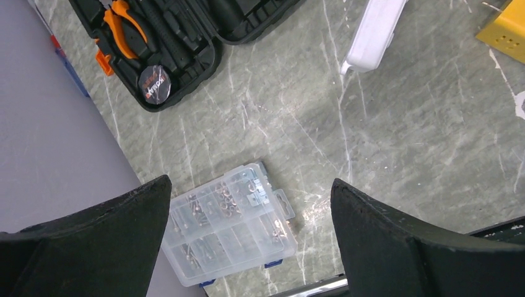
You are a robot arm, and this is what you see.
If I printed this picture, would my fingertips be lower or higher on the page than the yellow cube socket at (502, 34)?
lower

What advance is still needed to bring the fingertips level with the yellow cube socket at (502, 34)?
about 0.159 m

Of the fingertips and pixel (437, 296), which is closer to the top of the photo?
the fingertips

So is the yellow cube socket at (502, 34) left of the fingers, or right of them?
right

